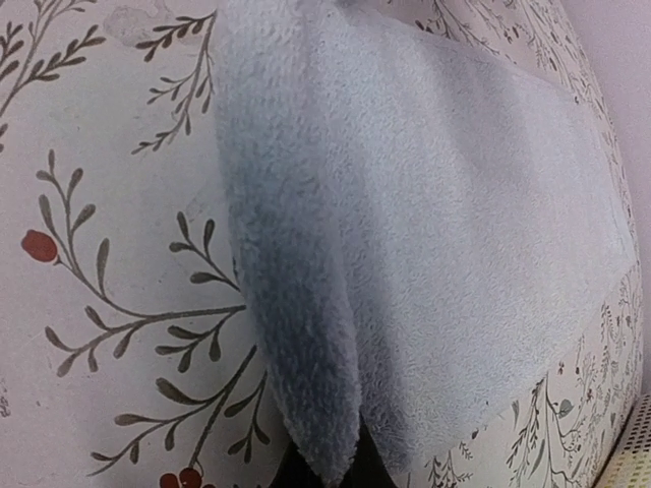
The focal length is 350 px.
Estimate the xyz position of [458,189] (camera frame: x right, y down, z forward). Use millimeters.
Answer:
(53, -21, 133)

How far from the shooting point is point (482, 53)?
17.8 centimetres

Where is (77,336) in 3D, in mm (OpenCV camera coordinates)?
(-62, 23, 69)

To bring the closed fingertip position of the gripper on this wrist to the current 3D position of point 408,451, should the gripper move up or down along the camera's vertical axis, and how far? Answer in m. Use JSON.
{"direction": "down", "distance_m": 0.026}

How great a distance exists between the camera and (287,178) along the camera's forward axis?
0.10 m

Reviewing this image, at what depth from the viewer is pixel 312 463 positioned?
64 millimetres

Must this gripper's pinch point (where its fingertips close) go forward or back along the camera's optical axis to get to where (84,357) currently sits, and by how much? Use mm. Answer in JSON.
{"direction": "back", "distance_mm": 24}

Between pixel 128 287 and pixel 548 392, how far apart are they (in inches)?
8.99

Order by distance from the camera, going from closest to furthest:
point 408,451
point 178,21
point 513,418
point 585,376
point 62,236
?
1. point 62,236
2. point 178,21
3. point 408,451
4. point 513,418
5. point 585,376

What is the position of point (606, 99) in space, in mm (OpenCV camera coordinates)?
(431, -220, 382)

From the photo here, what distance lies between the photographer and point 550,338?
0.556 ft

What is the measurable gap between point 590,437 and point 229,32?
394 millimetres

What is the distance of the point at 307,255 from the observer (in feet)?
0.31

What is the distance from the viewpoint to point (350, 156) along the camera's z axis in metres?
0.11

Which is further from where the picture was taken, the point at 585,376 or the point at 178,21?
the point at 585,376

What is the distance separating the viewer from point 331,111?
0.11m

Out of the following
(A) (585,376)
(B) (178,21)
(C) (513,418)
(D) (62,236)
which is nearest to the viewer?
(D) (62,236)

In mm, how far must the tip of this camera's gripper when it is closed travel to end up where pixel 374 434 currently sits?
21

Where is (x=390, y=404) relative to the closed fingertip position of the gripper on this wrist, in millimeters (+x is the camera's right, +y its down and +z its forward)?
(20, 2, 13)

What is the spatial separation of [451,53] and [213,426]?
19.1cm

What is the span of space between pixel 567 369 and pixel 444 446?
0.14 meters

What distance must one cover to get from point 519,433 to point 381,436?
111 millimetres

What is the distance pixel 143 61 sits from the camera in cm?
8.4

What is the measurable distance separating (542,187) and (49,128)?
0.755 feet

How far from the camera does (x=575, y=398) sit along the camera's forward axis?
0.651ft

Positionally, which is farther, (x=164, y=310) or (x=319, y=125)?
(x=319, y=125)
